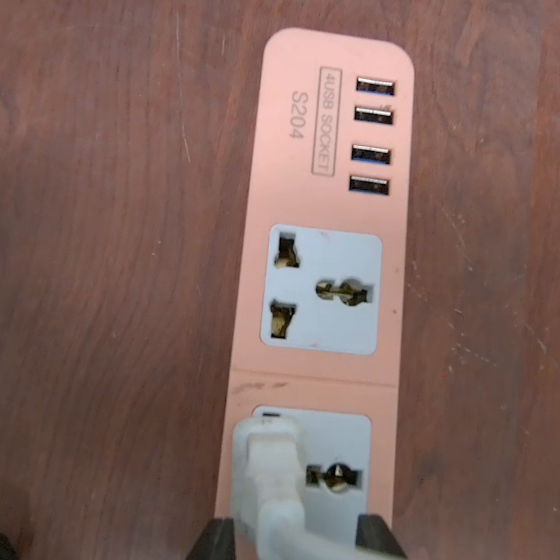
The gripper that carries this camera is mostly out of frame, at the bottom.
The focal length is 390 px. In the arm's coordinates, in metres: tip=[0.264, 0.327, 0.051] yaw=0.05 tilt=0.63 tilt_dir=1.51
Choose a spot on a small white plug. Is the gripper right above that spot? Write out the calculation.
Small white plug: pixel (260, 501)
Going straight down, the gripper lands at: (304, 544)
Gap right in the picture ≈ -0.011 m
Gap up in the picture ≈ 0.013 m
Picture right, in the arm's axes = (cos(yaw), sin(yaw)) = (cos(0.05), sin(0.05)) = (0.999, 0.050)
Picture up, in the arm's axes = (-sin(yaw), cos(yaw)) = (-0.050, 0.999)
Move = gap right · picture right + gap up · picture up = -0.011 · (0.999, 0.050) + 0.013 · (-0.050, 0.999) = (-0.012, 0.012) m
New position = tip + move = (0.264, 0.327) + (-0.012, 0.012) = (0.252, 0.339) m
Length of the move = √((-0.012)² + 0.012²) = 0.017 m
Lined up (within 0.02 m)? 0.017 < 0.02, so yes
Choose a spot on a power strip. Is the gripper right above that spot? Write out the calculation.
Power strip: pixel (322, 265)
Going straight down, the gripper lands at: (304, 544)
Gap right in the picture ≈ 0.008 m
Gap up in the picture ≈ 0.075 m
Picture right, in the arm's axes = (cos(yaw), sin(yaw)) = (cos(0.05), sin(0.05)) = (0.999, 0.050)
Picture up, in the arm's axes = (-sin(yaw), cos(yaw)) = (-0.050, 0.999)
Move = gap right · picture right + gap up · picture up = 0.008 · (0.999, 0.050) + 0.075 · (-0.050, 0.999) = (0.004, 0.075) m
New position = tip + move = (0.264, 0.327) + (0.004, 0.075) = (0.268, 0.402) m
Length of the move = √(0.004² + 0.075²) = 0.075 m
Lined up (within 0.02 m)? 0.075 ≥ 0.02, so no
